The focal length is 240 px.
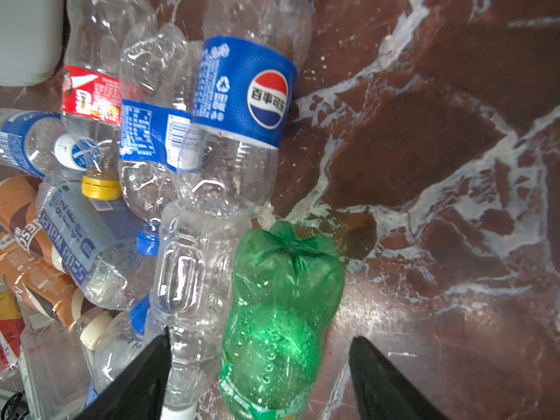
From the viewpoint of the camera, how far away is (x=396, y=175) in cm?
14.8

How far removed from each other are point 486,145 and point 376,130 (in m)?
0.05

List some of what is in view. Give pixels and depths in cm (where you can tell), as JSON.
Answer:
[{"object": "green bottle", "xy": [279, 309], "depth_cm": 11.9}, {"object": "clear bottle", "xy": [191, 277]}]

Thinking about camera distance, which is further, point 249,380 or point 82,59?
point 82,59

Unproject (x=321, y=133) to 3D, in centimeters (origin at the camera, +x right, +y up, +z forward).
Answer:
(2.6, 4.7, 16.1)

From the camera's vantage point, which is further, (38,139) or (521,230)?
(38,139)

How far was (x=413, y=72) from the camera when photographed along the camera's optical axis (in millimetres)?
141

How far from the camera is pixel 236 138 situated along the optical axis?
0.12 metres

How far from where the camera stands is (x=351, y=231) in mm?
158

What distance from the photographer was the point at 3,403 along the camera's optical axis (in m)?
0.41

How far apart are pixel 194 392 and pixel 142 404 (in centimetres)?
10.5

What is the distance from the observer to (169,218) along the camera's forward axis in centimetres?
13.7

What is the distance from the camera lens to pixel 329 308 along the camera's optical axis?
0.404 feet

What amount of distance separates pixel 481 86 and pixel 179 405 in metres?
0.25

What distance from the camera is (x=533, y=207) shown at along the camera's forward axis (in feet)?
0.42

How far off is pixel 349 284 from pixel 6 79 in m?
0.40

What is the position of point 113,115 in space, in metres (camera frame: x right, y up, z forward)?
(-0.130, 0.069, 0.173)

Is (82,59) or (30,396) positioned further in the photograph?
(30,396)
